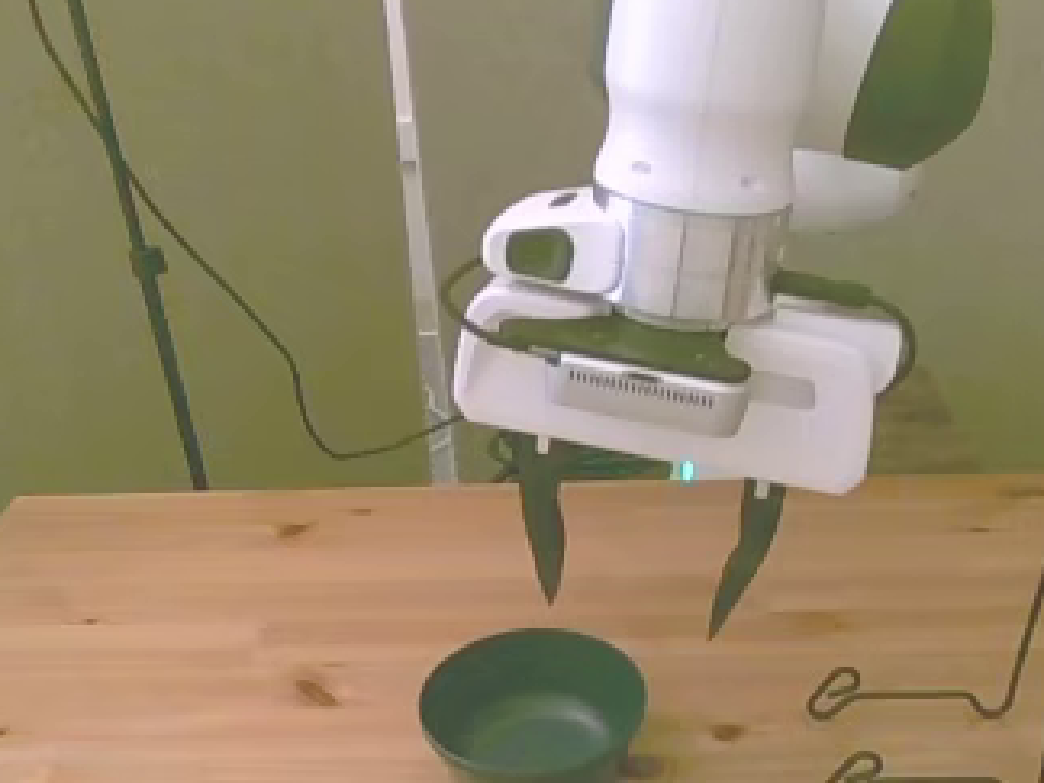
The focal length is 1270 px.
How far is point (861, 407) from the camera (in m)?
0.56
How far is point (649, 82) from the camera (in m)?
0.50
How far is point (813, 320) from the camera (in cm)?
55.6
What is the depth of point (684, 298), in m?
0.54
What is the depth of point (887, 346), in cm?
56.3
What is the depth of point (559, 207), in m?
0.56
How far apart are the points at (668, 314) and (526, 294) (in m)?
0.07
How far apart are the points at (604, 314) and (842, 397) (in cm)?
11.3
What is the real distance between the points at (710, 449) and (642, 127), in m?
0.15
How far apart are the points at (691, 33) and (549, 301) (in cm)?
13.0
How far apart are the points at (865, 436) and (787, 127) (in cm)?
13.9
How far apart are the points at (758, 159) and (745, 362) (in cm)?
9.2
